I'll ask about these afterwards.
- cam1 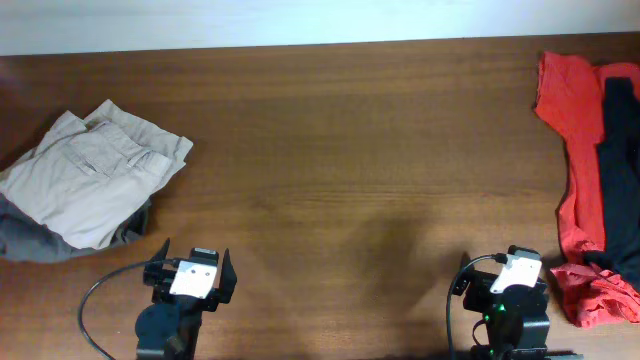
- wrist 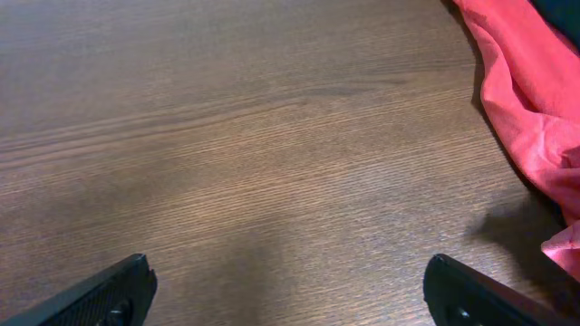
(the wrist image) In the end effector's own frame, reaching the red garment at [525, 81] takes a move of 8 inches right, 1 inch up and 7 inches forward.
